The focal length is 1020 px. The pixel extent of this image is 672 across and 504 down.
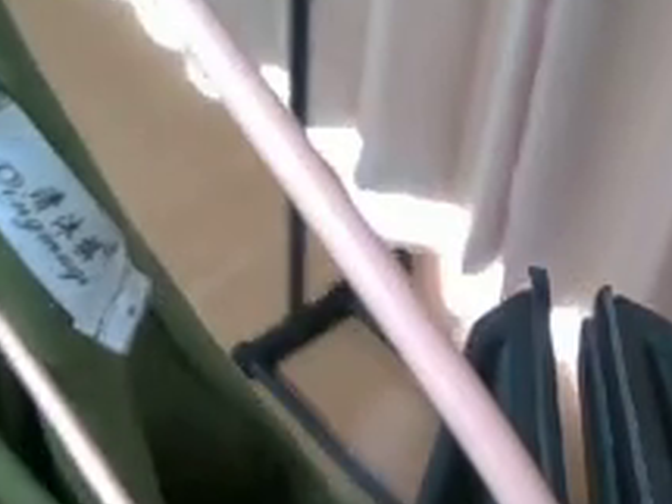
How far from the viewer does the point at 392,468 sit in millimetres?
1132

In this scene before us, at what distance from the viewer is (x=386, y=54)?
1.188m

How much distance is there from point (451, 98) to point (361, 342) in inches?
12.17

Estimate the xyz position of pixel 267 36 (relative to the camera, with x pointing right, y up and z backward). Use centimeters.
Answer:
(-7.9, 27.5, -138.9)

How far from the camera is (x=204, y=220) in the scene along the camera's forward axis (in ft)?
4.395

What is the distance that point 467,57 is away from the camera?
109.9 cm

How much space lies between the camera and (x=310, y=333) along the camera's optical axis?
4.074ft

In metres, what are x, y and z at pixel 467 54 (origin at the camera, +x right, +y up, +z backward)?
(0.144, 0.207, -1.100)

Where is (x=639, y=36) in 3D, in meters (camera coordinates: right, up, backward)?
(0.276, 0.194, -0.911)

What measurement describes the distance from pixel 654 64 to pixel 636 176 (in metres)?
0.139

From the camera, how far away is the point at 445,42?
1104 millimetres

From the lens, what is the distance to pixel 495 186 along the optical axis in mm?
1181

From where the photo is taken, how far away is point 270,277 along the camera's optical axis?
128.1cm

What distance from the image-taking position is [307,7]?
122.9 cm
